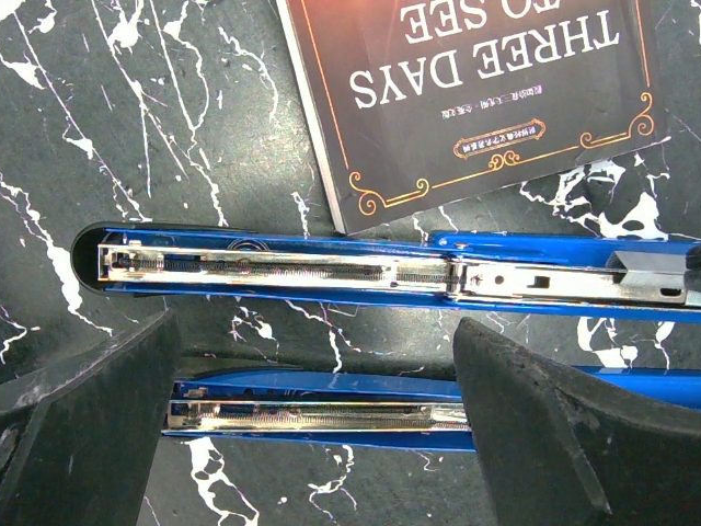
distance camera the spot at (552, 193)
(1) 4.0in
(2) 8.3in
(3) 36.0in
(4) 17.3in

(2) 8.3in

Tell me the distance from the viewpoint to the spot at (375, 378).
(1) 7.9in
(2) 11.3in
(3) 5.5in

(1) 7.9in

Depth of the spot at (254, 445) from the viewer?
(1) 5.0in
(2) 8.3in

(2) 8.3in

